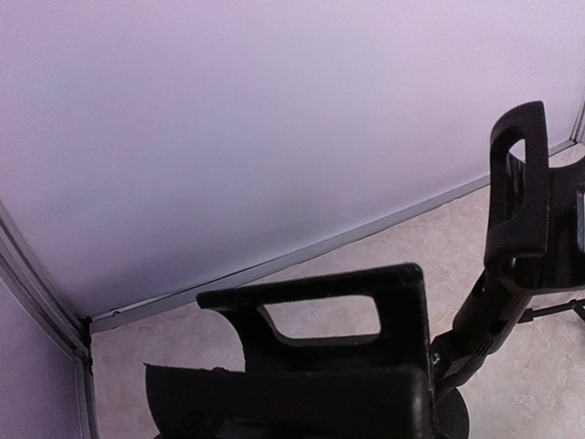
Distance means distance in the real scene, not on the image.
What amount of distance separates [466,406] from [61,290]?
0.414 m

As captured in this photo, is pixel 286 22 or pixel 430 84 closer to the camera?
pixel 286 22

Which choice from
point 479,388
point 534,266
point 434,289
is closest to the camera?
point 534,266

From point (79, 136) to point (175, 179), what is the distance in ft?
0.319

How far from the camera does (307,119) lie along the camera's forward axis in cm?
30.4

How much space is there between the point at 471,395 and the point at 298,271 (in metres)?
0.220

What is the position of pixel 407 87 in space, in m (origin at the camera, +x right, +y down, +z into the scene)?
(0.128, -0.150, 0.329)

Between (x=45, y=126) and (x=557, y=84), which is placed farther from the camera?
(x=557, y=84)

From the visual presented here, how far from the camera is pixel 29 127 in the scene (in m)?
0.192

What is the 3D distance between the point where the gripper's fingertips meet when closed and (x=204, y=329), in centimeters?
22.9

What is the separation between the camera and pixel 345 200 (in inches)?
15.26

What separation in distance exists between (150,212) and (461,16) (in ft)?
1.370

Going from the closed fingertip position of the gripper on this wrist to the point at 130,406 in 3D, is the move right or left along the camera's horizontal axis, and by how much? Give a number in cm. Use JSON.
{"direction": "left", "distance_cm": 14.7}

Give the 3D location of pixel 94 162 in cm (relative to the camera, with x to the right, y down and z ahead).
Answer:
(-16.8, -4.9, 23.6)

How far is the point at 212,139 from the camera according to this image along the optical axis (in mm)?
274

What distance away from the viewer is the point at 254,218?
34.3 centimetres

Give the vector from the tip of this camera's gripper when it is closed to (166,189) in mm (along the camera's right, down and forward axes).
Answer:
(-117, -79, 186)

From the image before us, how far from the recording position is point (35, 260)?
248 millimetres

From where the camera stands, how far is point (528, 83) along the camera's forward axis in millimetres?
429

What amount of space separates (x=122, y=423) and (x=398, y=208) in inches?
16.66

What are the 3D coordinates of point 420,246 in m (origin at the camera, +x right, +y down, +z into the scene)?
(0.152, 0.031, 0.369)

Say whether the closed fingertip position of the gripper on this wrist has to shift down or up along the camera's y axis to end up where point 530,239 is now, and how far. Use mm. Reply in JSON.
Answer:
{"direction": "up", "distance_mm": 46}

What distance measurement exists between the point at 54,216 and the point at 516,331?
0.463m

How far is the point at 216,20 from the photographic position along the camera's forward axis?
0.714ft

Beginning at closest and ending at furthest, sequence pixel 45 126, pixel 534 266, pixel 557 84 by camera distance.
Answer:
pixel 534 266 < pixel 45 126 < pixel 557 84

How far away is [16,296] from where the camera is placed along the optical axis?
227mm

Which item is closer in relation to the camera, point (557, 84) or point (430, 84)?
point (430, 84)
